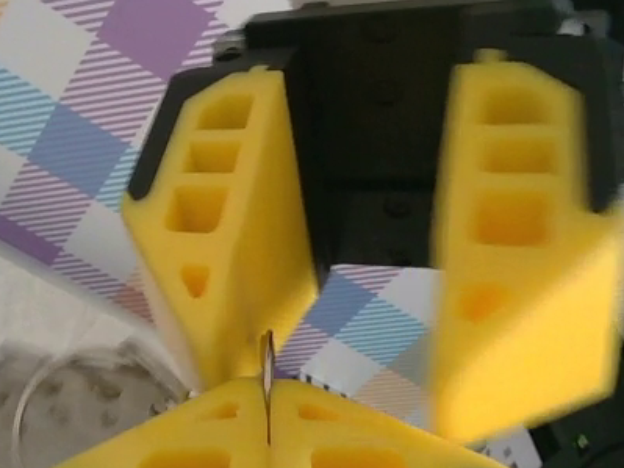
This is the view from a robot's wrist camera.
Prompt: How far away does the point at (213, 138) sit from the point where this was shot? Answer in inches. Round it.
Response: 5 inches

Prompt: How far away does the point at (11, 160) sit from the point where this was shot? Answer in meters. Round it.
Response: 0.67 meters

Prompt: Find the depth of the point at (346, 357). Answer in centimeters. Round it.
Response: 84 centimeters

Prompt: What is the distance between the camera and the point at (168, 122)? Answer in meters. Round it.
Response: 0.12 meters

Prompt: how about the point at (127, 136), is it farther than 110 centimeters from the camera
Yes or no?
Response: No

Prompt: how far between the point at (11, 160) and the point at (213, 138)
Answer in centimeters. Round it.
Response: 65 centimeters

